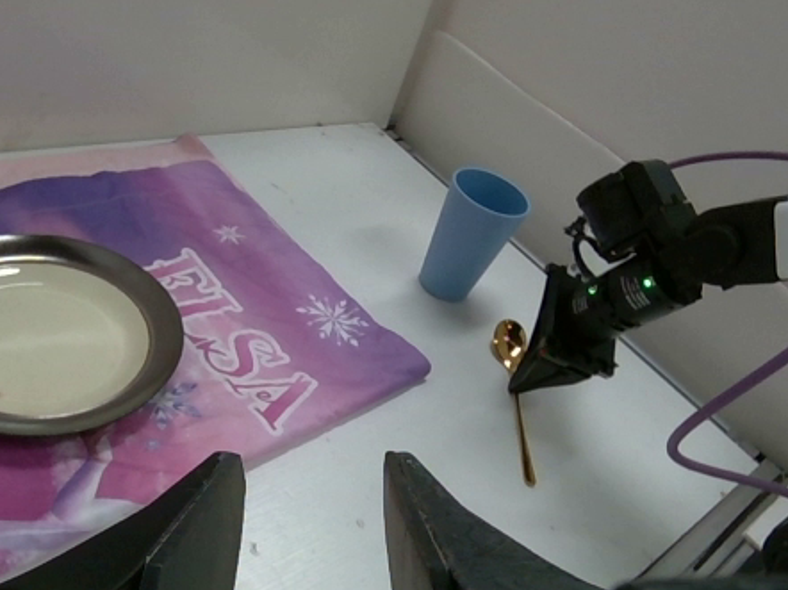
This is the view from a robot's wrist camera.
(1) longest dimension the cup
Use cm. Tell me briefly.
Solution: It comes to about 14.0 cm.
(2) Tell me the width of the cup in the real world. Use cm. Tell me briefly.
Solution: Roughly 7.0 cm.
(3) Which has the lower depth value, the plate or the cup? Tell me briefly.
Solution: Should be the plate.
